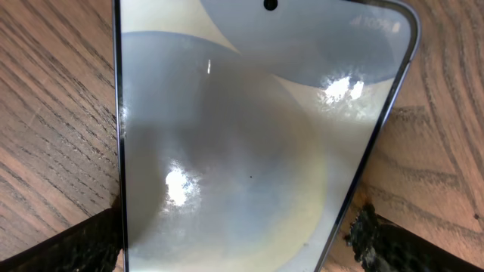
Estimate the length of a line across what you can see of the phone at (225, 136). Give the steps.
Physical size: about 8.1 cm
Edge pixels: (118, 136), (376, 136)
Size in the image = 376 - 118 = 258 px
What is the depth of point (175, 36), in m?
0.063
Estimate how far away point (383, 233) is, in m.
0.080
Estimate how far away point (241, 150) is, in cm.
7.8
